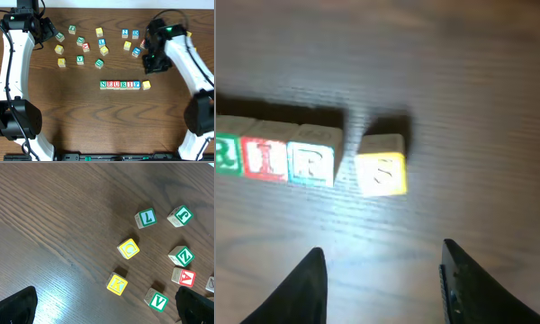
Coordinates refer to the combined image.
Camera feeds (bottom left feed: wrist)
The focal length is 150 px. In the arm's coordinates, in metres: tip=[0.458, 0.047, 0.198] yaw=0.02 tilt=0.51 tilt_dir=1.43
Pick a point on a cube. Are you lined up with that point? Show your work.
Cube: at (184, 277)
Where the gripper would land: (96, 265)
Error right in the picture ≈ 0.170 m
Error up in the picture ≈ -0.022 m
Picture right, in the arm's axes = (cos(yaw), sin(yaw)) = (cos(0.02), sin(0.02)) = (1.000, 0.020)
Picture up, in the arm's axes = (-sin(yaw), cos(yaw)) = (-0.020, 1.000)
Move = error right × picture right + error up × picture up = 0.170 × (1.000, 0.020) + (-0.022) × (-0.020, 1.000) = (0.170, -0.019) m
Goal = tip + move = (0.458, 0.047) + (0.170, -0.019) = (0.628, 0.028) m
Length of the move = √(0.170² + (-0.019)²) = 0.171 m
Lined up (within 0.02 m)? 0.171 ≥ 0.02, so no
